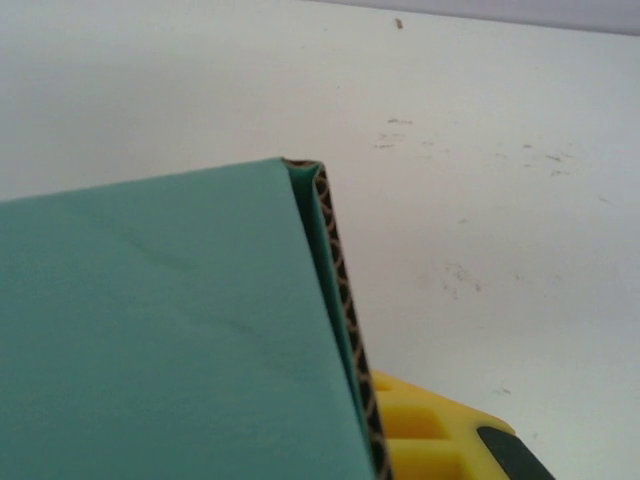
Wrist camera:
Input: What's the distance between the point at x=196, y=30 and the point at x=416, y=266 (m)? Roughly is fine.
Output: approx 0.26 metres
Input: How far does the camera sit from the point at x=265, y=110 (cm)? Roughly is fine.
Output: The camera is 30 centimetres from the point at x=265, y=110.
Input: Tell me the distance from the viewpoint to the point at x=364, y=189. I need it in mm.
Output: It's roughly 285 millimetres from the lens.
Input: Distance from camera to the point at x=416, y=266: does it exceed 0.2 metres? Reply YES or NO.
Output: YES
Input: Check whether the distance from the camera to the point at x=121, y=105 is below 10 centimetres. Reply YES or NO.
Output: NO
